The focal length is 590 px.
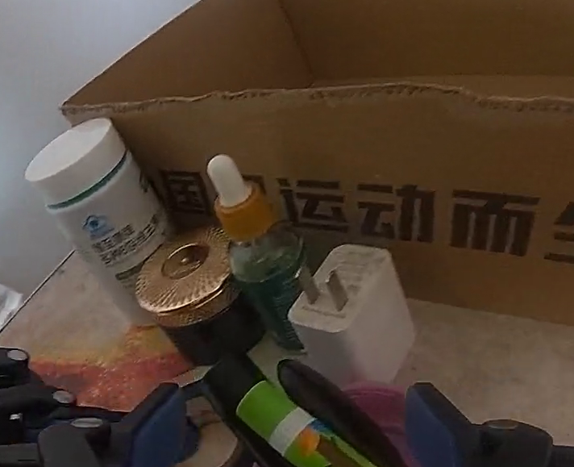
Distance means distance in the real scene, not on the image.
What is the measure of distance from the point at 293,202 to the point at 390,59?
21.3 cm

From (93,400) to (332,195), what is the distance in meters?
0.163

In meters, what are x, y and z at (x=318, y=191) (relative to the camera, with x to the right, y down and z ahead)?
(0.013, -0.017, 0.246)

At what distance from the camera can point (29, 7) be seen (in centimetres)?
84.3

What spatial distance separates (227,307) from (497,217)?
123mm

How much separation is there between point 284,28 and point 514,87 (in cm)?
18.1

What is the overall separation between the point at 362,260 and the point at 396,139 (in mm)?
51

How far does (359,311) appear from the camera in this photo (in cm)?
21.2

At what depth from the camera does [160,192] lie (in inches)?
12.49

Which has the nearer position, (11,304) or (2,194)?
(11,304)

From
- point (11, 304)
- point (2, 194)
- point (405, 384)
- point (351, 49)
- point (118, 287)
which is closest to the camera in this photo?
point (405, 384)

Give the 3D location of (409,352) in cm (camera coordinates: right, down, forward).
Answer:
(5.1, 5.0, 24.6)

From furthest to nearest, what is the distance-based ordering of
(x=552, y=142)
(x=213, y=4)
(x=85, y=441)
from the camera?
1. (x=213, y=4)
2. (x=552, y=142)
3. (x=85, y=441)

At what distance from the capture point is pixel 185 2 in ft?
3.495

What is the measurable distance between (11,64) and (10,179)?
0.180 meters

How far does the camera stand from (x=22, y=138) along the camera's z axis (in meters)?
0.875

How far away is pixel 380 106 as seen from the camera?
196mm

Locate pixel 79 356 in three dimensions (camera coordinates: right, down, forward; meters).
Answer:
(-0.118, 0.070, 0.326)

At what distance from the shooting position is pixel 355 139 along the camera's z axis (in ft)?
0.702

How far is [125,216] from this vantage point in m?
0.283

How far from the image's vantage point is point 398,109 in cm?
19.3

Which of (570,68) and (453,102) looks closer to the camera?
(453,102)

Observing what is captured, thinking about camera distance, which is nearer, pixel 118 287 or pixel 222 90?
pixel 118 287
